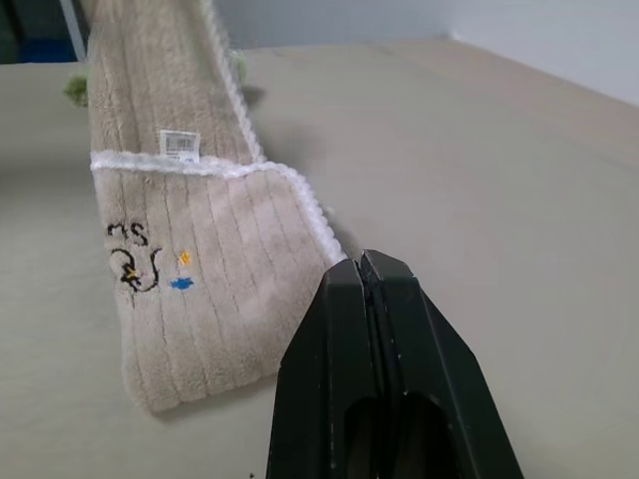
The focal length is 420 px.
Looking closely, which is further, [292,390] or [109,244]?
[109,244]

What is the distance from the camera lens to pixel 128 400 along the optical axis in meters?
0.182

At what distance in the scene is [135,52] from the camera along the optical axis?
256 millimetres

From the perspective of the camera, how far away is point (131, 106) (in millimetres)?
255

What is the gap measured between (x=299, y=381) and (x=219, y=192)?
0.699 ft

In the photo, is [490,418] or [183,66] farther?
[183,66]

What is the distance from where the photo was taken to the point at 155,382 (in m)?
0.176

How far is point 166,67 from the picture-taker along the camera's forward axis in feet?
0.860

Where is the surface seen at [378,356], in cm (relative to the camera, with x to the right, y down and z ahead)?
(0.9, 1.8, 6.5)

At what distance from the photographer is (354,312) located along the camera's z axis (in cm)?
7.0

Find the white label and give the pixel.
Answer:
[178,144]

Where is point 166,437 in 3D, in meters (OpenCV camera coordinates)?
(-0.062, 0.080, 0.169)

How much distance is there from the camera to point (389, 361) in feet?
0.207

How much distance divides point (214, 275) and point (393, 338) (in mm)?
162

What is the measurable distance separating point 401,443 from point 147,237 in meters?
0.201

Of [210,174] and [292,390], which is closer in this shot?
[292,390]

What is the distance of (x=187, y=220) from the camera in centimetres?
24.3

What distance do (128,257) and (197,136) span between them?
0.305 ft
